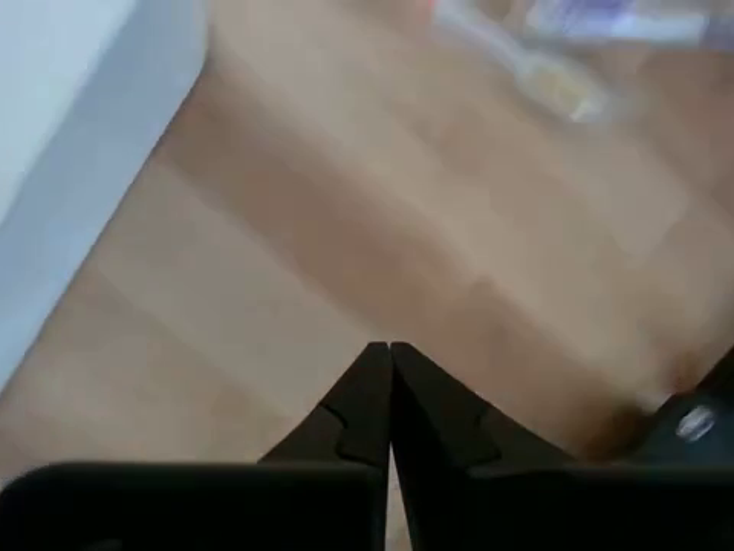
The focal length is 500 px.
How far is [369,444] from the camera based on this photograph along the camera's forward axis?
6.3 cm

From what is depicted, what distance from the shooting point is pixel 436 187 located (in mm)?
174

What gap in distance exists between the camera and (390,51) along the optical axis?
0.540 feet

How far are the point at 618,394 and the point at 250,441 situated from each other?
14.2 centimetres

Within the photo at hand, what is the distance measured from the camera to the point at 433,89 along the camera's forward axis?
169mm

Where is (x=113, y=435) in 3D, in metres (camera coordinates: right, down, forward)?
(-0.089, 0.056, 0.170)

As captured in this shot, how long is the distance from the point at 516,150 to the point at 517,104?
0.015m

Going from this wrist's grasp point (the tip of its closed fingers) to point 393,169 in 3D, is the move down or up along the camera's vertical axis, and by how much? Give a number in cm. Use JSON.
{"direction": "up", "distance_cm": 5.5}

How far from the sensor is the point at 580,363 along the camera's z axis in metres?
0.192

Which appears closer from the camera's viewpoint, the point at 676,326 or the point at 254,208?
the point at 254,208

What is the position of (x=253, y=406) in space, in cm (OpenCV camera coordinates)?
(-4.1, 4.7, 17.5)

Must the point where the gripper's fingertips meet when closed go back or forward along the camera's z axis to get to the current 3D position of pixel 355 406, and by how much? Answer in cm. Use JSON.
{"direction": "back", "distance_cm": 3.6}

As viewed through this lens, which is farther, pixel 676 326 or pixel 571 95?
pixel 676 326

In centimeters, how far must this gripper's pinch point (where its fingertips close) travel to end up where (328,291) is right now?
6.8

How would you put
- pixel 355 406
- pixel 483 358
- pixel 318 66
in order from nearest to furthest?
pixel 355 406
pixel 318 66
pixel 483 358

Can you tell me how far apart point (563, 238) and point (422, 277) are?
54 mm

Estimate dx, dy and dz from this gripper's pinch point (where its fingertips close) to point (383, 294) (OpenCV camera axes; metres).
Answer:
(0.001, -0.012, 0.067)

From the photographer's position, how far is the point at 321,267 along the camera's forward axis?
0.172 meters

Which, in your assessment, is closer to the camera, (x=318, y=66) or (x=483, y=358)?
(x=318, y=66)

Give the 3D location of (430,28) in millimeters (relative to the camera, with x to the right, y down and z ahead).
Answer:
(21, -82, 165)

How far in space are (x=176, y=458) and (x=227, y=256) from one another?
75 mm

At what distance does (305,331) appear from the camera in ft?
0.571

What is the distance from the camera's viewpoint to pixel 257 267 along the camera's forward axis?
0.168m

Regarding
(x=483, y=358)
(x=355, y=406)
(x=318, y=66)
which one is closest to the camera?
(x=355, y=406)

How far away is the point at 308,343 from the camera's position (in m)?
0.175

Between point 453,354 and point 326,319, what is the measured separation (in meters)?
0.049

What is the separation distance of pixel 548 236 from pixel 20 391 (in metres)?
0.192
